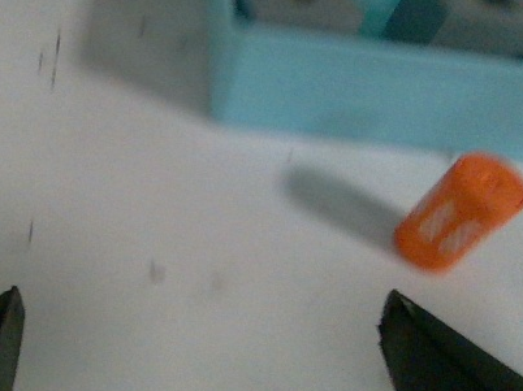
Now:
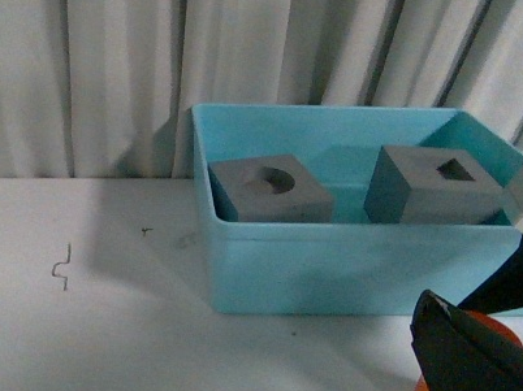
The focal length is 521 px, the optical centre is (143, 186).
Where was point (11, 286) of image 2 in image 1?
out of view
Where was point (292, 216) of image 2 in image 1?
[317, 26]
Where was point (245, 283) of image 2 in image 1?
[252, 96]
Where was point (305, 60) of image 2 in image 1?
out of view
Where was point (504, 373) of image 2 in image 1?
on the gripper
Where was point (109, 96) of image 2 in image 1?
out of view
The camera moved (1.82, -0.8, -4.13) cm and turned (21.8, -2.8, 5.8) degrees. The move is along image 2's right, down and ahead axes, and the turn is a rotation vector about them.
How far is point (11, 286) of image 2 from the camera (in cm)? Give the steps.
Match in image 1: out of view, so can't triangulate
Depth by eye ~ 48.3 cm
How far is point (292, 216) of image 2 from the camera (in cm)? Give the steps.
Match in image 1: (317, 26)
Lens distortion: small
Without the rotation = (317, 26) rotated by (-21.8, 2.8, -5.8) degrees = (330, 210)
Disparity in x = 330 - 292 = 38 px
Pixels from centre = 330 - 143 = 187 px
Depth = (focal length * move right - pixels from centre * move ahead) / disparity = (521 * 1.82 - 187 * (-4.13)) / 38 = (948.22 - (-772.31)) / 38 = 1720.53 / 38 = 45.3 cm
